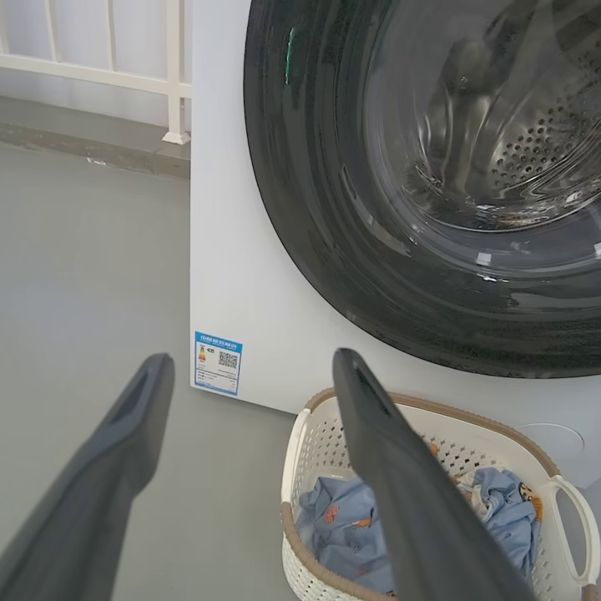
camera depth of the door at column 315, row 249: 37.8 cm
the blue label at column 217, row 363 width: 6.3 cm
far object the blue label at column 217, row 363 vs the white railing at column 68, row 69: the white railing
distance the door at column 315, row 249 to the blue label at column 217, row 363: 24.0 cm
